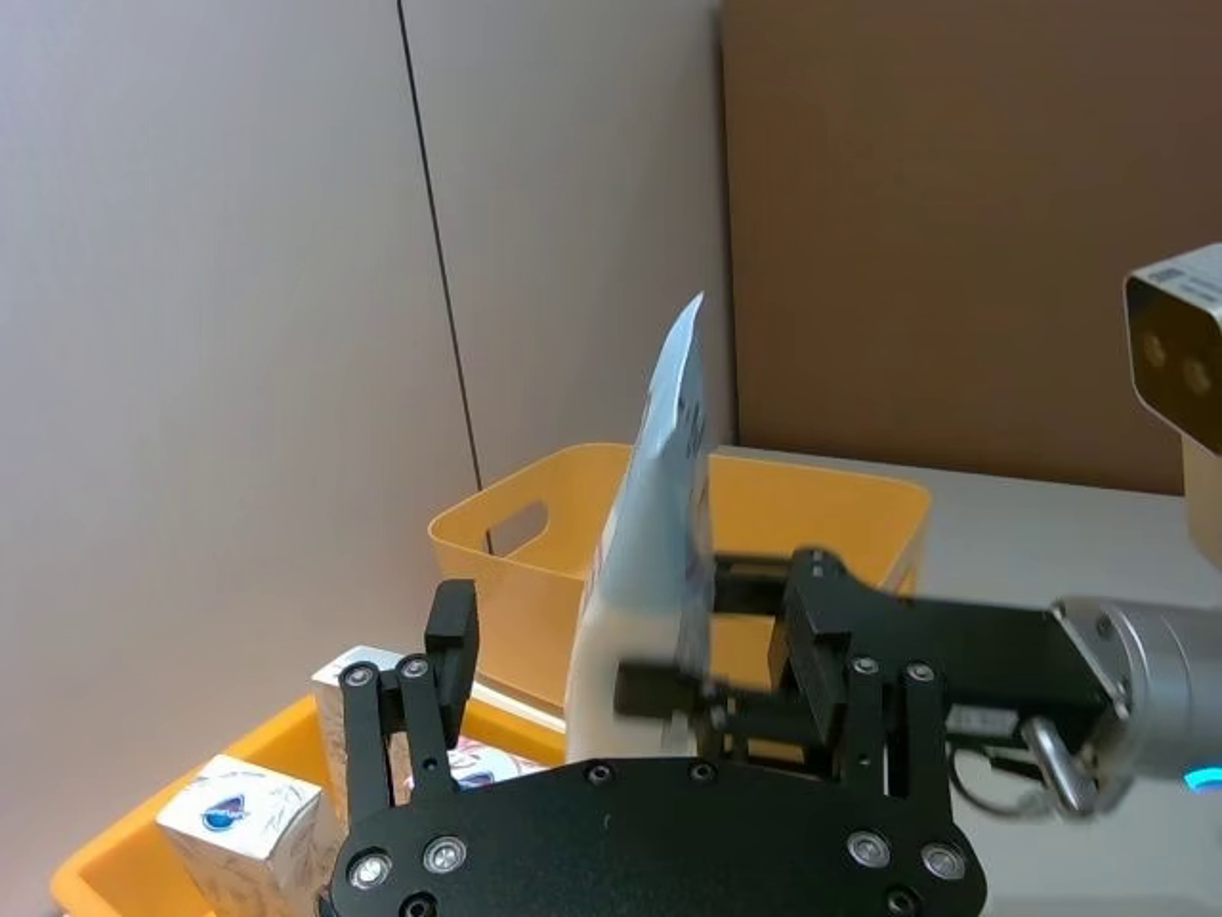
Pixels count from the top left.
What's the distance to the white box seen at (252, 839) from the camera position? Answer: 28.3 cm
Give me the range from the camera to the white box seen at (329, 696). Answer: 37.7 cm
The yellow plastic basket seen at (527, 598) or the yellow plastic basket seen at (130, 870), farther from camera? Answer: The yellow plastic basket seen at (527, 598)
